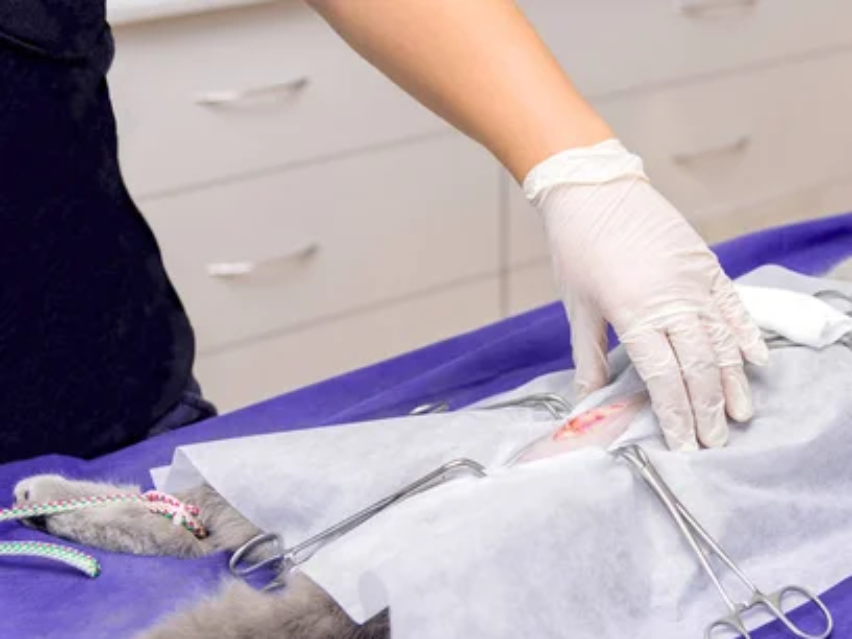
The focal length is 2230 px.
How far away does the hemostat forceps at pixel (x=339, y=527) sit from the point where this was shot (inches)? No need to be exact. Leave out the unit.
44
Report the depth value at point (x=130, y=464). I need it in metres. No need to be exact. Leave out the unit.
1.28
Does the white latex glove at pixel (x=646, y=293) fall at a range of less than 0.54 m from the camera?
No
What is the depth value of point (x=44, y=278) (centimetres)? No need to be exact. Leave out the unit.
124
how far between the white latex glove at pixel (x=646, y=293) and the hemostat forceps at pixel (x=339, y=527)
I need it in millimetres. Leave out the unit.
216
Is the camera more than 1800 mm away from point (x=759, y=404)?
No
